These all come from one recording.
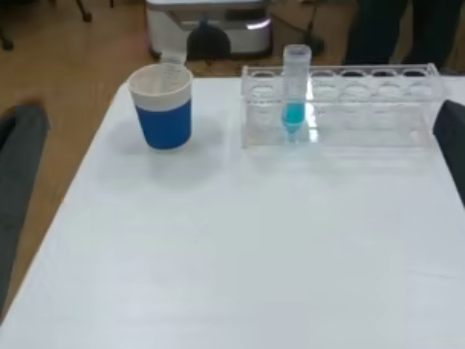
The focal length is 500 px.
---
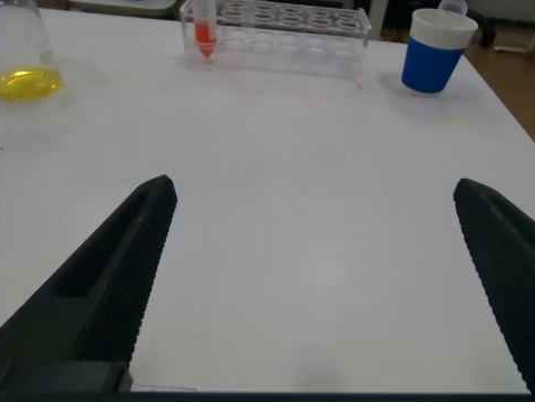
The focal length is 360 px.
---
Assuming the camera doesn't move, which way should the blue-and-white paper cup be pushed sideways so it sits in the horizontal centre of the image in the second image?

left

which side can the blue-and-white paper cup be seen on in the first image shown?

left

